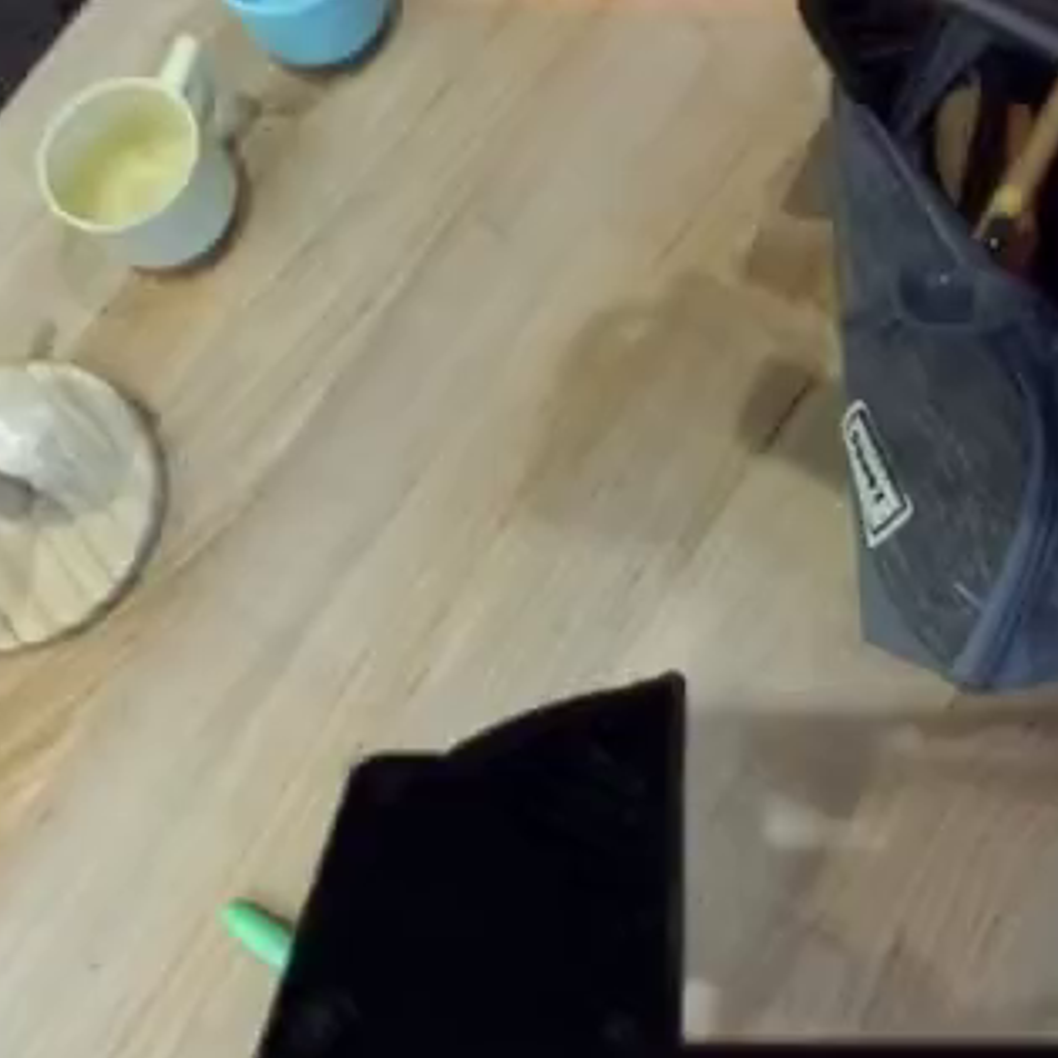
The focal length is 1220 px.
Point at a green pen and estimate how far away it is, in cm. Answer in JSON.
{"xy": [240, 915], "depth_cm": 37.0}
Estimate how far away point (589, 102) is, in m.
0.423
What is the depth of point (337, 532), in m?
0.401
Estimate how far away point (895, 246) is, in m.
0.316
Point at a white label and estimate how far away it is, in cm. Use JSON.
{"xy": [881, 502], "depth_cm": 33.8}
